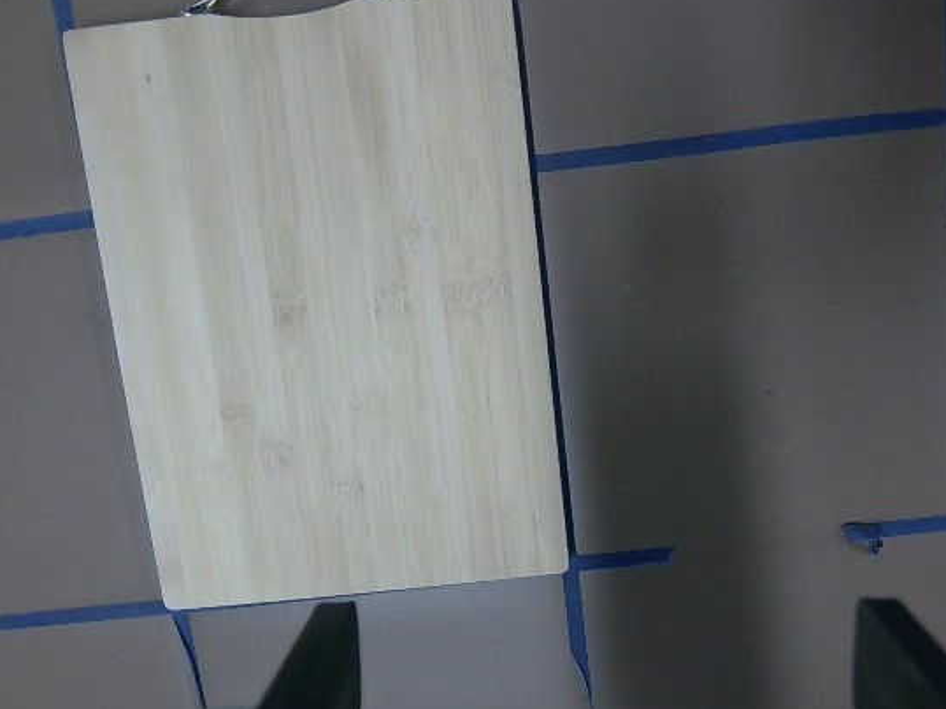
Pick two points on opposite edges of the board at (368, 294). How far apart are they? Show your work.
Physical span ≈ 24.1 cm
Edges: (114, 323), (540, 276)
Span in the image = √((540 − 114)² + (323 − 276)²) = 429 px
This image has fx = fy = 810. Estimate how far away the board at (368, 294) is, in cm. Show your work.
Distance from the camera = focal length × physical span / span in the image = 810 × 24.1 / 429 = 45.5 cm
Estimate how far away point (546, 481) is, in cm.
47.3
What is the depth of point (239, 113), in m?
0.44
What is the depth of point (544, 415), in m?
0.47
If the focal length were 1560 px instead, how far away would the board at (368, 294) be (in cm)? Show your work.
Distance from the camera = focal length × physical span / span in the image = 1560 × 24.1 / 429 = 87.6 cm
